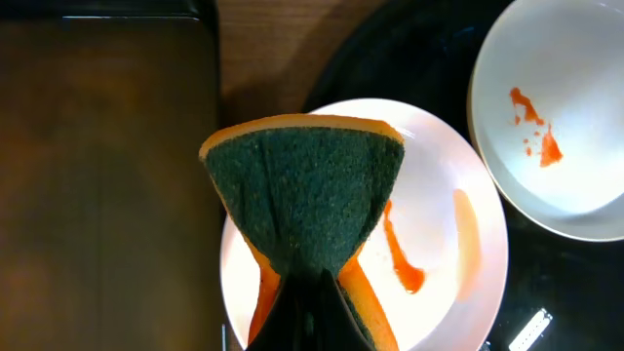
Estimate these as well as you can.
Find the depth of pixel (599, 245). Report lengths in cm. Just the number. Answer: 24.2
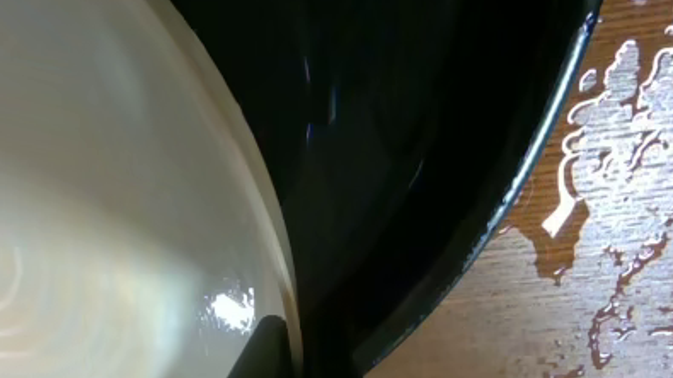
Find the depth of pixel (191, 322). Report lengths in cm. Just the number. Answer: 12.1
